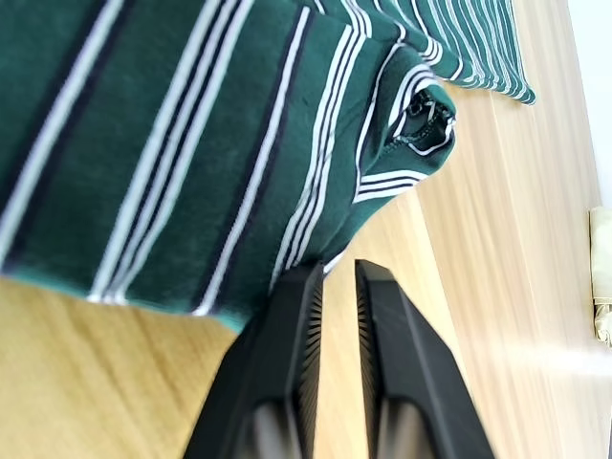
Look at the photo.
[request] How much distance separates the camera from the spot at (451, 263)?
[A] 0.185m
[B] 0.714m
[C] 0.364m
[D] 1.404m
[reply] A
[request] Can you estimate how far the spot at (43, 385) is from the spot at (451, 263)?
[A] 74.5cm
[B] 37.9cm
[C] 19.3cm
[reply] C
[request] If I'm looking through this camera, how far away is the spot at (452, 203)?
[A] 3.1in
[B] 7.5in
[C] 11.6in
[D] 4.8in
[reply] B
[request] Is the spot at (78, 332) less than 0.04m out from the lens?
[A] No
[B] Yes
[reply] A
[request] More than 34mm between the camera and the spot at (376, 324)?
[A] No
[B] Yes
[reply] B
